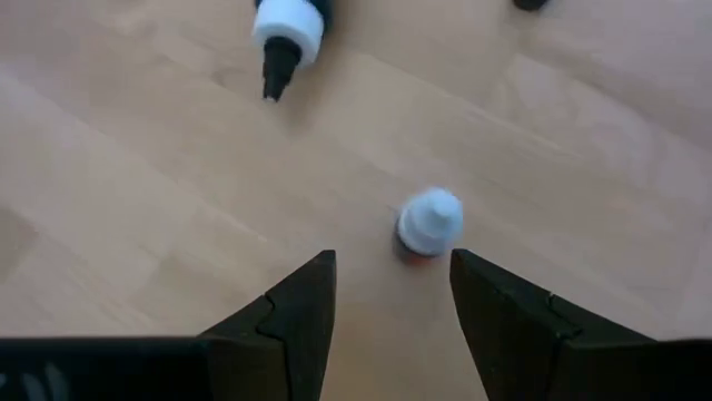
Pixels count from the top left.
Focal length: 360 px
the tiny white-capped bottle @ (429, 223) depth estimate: 4.8 in
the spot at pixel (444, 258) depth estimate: 5.4 in
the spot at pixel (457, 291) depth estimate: 3.9 in
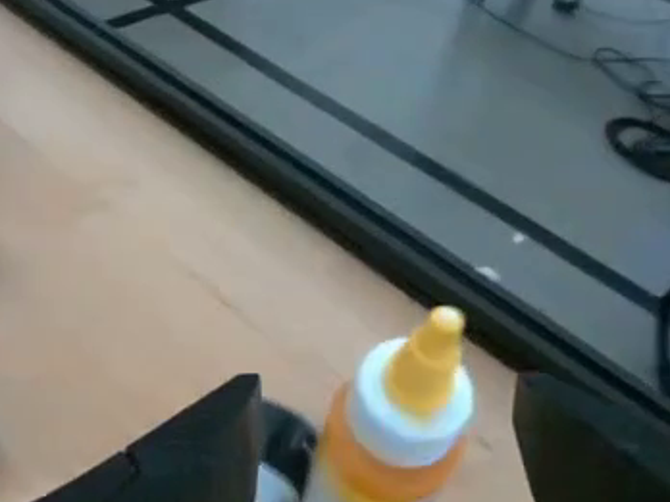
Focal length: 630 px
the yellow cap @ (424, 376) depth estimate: 5.1 in
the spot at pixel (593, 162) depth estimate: 75.5 in
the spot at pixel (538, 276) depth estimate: 60.5 in
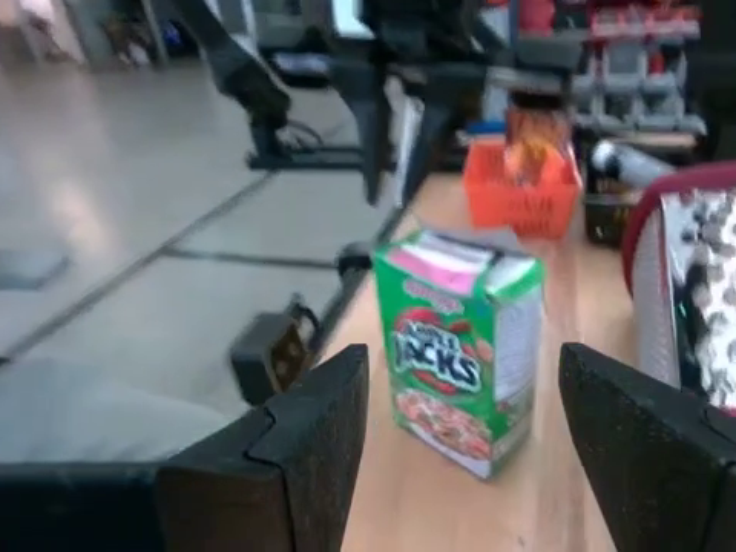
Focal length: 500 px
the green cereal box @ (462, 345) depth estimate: 9.0 in
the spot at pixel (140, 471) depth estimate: 1.4 in
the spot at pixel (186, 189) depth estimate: 133.3 in
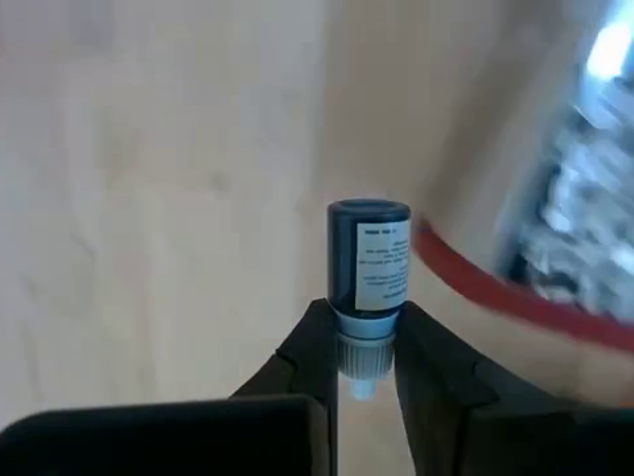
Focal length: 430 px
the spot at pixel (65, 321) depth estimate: 11.0 in
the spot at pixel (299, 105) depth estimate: 8.7 in
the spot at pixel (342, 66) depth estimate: 8.4 in
